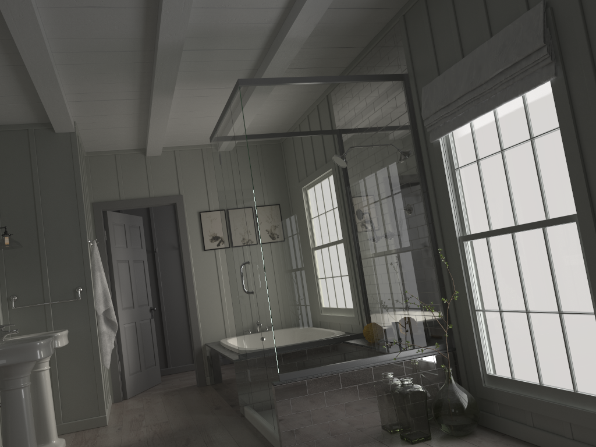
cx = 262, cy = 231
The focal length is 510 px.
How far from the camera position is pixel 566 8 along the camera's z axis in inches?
90.6

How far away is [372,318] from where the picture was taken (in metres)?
3.31

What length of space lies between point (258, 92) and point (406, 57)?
1.08 metres

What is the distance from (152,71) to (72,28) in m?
0.83

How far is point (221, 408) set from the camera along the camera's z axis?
458 cm

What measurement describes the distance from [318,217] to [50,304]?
2666mm

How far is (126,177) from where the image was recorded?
5.88m

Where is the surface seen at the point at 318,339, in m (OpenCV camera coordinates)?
(0.35, 0.67, 3.20)

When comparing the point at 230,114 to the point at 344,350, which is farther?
the point at 230,114

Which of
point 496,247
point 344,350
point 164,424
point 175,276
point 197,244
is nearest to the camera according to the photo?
point 496,247

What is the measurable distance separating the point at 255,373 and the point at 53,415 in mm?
1614

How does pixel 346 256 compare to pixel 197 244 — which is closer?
pixel 346 256

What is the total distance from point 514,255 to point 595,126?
82 cm

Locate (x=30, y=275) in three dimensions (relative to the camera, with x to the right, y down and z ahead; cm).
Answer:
(-205, 39, 456)

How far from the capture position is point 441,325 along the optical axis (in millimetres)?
3122

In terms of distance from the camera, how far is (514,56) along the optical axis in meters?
2.53

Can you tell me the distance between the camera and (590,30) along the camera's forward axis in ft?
7.22

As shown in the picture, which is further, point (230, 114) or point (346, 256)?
point (230, 114)

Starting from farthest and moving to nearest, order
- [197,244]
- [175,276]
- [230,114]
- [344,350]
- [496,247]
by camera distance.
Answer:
[175,276] > [197,244] > [230,114] > [344,350] > [496,247]

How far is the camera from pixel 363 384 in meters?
3.19

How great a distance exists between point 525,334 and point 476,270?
0.48 m

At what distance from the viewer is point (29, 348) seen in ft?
9.93

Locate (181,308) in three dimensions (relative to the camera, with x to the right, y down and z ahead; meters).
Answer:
(-1.11, 1.07, 7.13)
